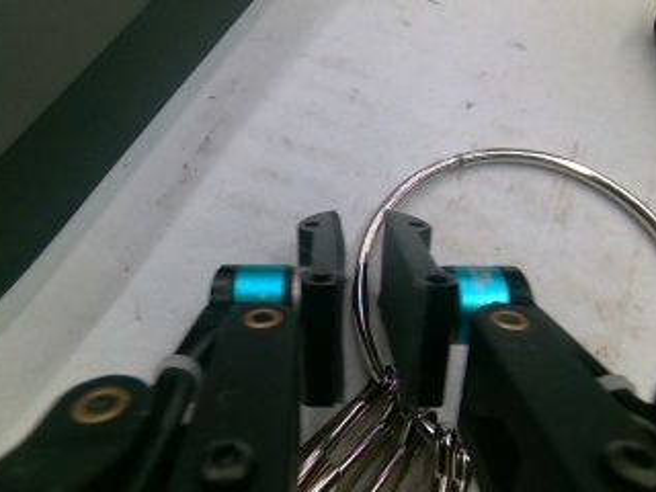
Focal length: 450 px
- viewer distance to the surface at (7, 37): 5.4 inches
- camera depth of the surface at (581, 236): 4.8 inches
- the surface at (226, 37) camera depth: 5.6 inches
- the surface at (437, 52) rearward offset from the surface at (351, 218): 0.9 inches
